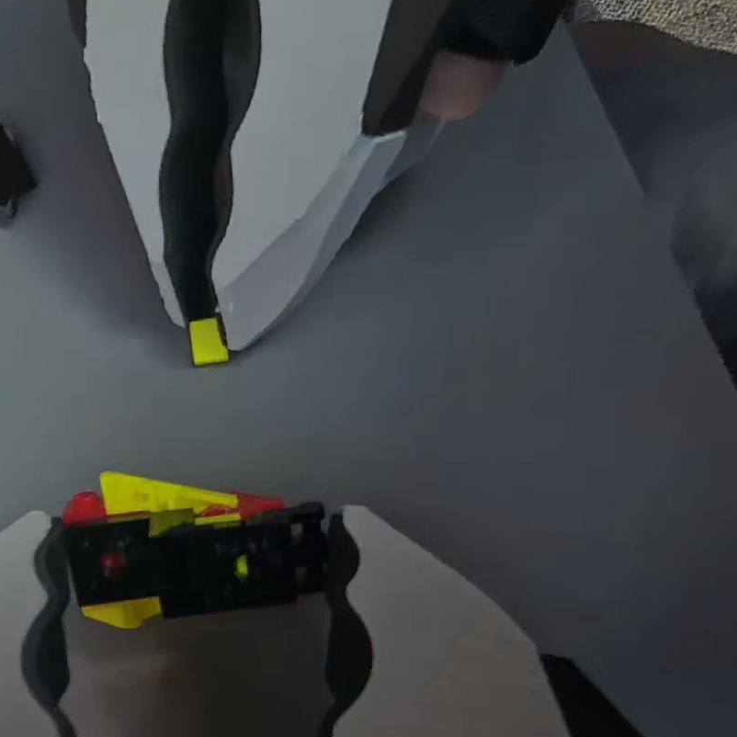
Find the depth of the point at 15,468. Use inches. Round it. 7 in
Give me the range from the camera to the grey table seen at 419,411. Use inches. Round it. 7 in
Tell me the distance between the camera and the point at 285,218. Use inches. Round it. 6 in
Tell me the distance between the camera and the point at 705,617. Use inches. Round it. 6 in
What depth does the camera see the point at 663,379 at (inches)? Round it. 7 in
